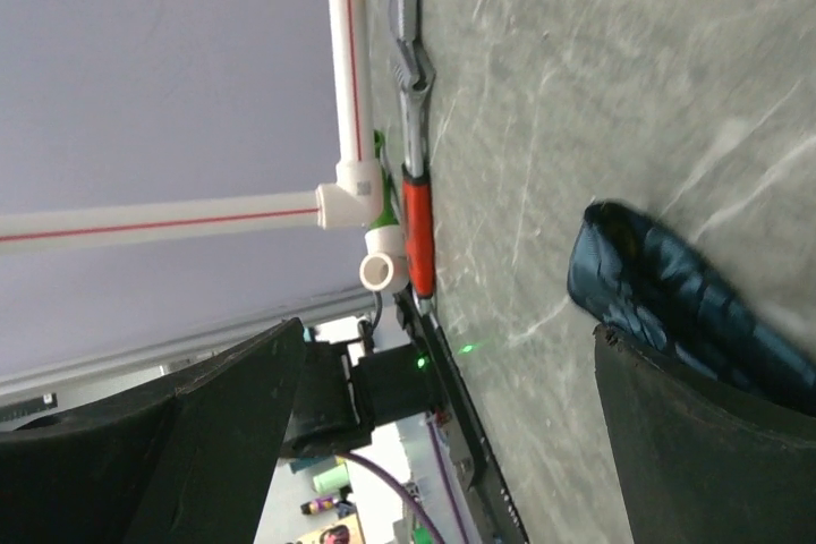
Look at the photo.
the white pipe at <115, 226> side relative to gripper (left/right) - left
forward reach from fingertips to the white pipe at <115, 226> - 6 inches
